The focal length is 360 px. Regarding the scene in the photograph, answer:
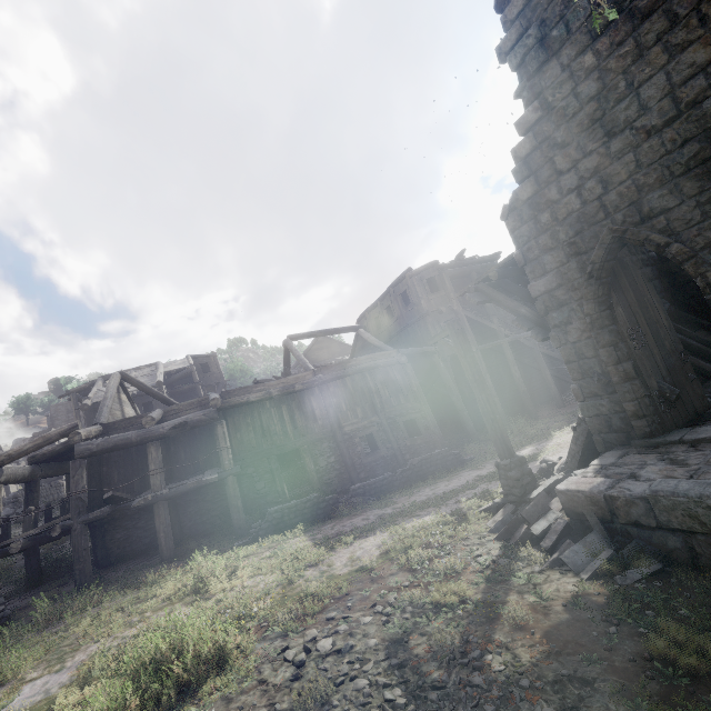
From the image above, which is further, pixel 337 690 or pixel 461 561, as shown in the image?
pixel 461 561

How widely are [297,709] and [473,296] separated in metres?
9.12

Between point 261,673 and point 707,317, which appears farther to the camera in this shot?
point 707,317

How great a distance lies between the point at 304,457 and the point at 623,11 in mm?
15900

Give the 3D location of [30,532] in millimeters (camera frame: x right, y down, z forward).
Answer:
(-9919, 5409, 10852)

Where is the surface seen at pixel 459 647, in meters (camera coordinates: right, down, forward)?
(1.31, 3.67, 4.47)

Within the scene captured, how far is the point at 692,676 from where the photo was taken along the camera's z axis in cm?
336

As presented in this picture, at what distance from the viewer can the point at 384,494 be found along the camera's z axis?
41.8ft

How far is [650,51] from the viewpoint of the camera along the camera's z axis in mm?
5746

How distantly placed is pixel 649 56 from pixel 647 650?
8398 millimetres

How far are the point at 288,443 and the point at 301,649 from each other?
1093cm

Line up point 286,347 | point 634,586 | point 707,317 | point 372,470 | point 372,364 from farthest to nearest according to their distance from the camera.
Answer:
point 286,347 > point 372,364 > point 372,470 > point 707,317 > point 634,586

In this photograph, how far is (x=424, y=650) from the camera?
4.52 meters

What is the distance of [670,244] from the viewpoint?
19.9 feet

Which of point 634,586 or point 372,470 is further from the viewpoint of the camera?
point 372,470

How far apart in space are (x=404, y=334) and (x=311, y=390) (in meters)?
8.61

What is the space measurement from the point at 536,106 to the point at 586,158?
5.31 feet

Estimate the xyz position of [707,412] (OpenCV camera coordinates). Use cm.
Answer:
(755, 123, 763)

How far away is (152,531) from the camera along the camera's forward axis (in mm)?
13562

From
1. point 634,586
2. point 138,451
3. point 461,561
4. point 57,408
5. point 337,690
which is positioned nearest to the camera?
point 337,690

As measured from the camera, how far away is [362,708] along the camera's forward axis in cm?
392

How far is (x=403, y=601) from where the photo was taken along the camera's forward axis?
19.0 ft

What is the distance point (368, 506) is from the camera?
38.5 ft
